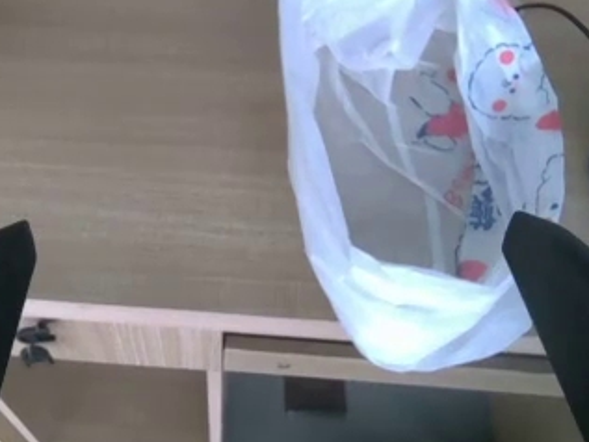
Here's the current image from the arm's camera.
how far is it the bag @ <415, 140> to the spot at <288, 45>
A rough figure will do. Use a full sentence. Measured point to point, the bag @ <415, 140> and the spot at <288, 45> are 0.16 m apart.
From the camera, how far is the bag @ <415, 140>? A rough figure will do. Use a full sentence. Relative to the camera, the bag @ <415, 140> sits at a depth of 0.56 m.
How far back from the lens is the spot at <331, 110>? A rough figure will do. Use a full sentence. The range from the camera to the spot at <331, 110> is 0.55 m.
